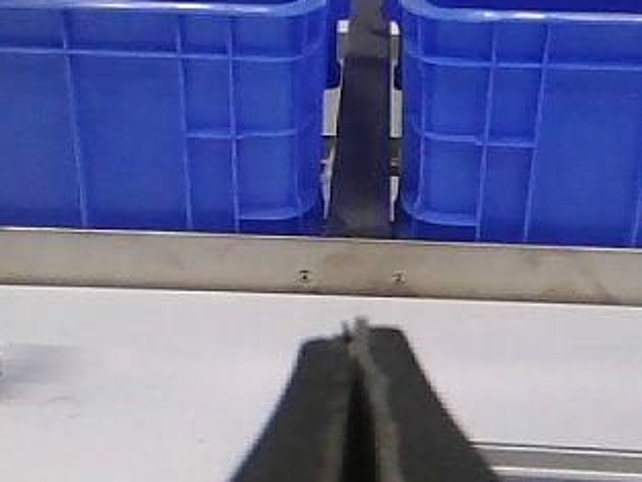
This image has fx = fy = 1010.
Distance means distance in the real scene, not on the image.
[request] How distant is the spot at pixel [44, 337] from the spot at pixel [138, 13]?
[reply] About 18.4 cm
[request] What's the distance from my viewpoint to the spot at pixel [372, 136]?
[reply] About 71.6 cm
[request] Estimate depth: the spot at pixel [138, 13].
[reply] About 53.9 cm
[request] If I drew a straight line from the spot at pixel [372, 136] to the spot at pixel [292, 298], how long would it be?
[reply] About 16.3 cm
[request] How far is the spot at pixel [87, 433] to the spot at pixel [460, 257]?
[reply] About 23.5 cm
[request] Tell me the distance from the viewpoint to the spot at pixel [44, 337].
[reply] About 56.3 cm
[request] closest to cam between the spot at pixel [87, 433] and the spot at pixel [460, 257]?
[reply] The spot at pixel [87, 433]
[request] From this vantage point, how far off is the spot at pixel [292, 298]?
[reply] About 60.7 cm
